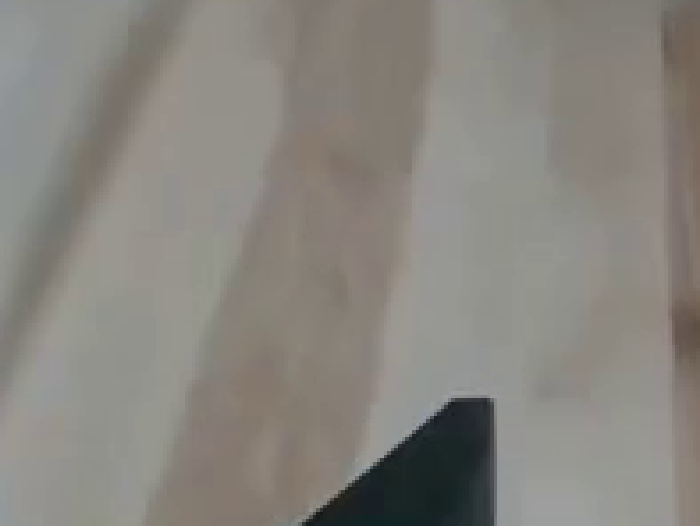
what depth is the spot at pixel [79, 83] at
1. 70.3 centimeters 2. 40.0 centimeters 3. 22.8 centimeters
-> 2. 40.0 centimeters
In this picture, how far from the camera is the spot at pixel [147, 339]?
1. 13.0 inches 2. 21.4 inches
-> 1. 13.0 inches
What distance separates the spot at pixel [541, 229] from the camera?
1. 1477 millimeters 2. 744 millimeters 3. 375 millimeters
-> 3. 375 millimeters
